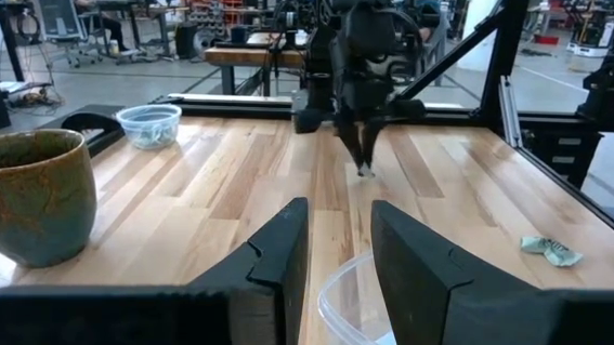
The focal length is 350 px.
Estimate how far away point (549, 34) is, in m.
4.398
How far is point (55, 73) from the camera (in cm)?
410.2
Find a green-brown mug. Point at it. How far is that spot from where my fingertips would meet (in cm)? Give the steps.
Where the fingertips would meet: pixel (344, 218), depth ≈ 11.0 cm
Green-brown mug: pixel (29, 183), depth ≈ 28.5 cm
Ahead = object depth − fingertip depth = 28.5 − 11.0 = 17.5 cm
Right of the fingertips ≈ -24.2 cm
Down from the fingertips ≈ 0.2 cm
Straight-line distance = √(ahead² + right² + down²) = √(17.5² + (-24.2)² + 0.2²) = 29.9 cm
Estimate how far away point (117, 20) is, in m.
4.534
